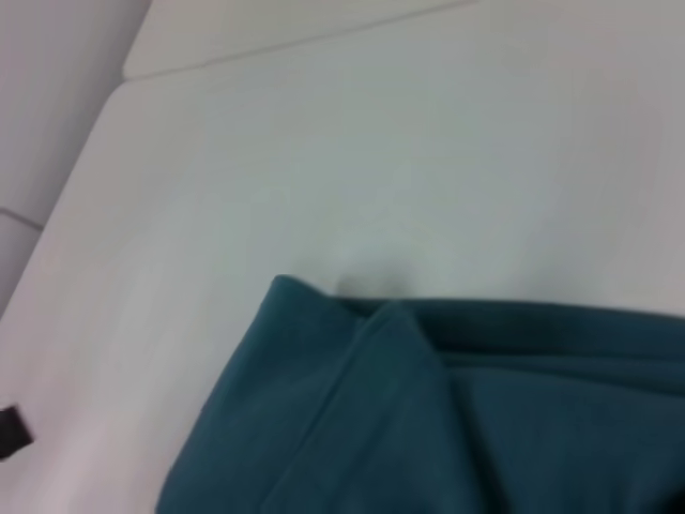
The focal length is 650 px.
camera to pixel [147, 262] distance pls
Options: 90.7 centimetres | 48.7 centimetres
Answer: 48.7 centimetres
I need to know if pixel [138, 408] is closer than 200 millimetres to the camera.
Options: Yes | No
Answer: No
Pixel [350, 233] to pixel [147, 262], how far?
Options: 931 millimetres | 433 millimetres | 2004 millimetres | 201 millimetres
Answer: 201 millimetres
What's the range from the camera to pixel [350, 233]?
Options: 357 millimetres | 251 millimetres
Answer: 357 millimetres
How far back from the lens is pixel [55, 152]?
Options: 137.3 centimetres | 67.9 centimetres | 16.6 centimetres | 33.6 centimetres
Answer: 67.9 centimetres
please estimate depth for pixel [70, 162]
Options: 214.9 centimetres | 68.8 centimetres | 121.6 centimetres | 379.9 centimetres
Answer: 68.8 centimetres
